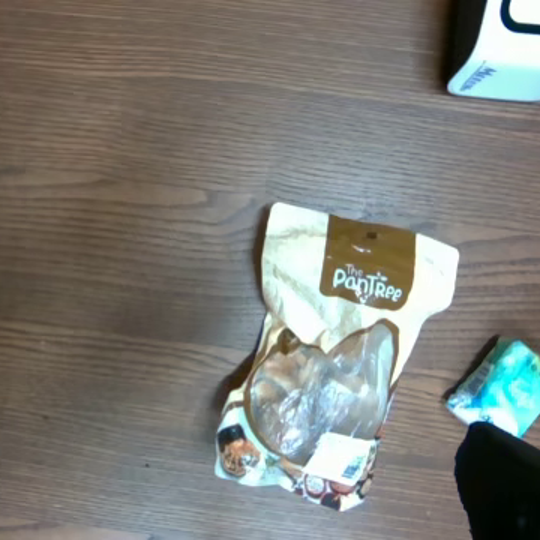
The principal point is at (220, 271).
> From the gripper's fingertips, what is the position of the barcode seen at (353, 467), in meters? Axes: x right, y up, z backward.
0.103, -0.117, -0.277
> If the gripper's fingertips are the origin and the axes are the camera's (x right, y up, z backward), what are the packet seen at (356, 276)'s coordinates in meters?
0.099, 0.030, -0.257
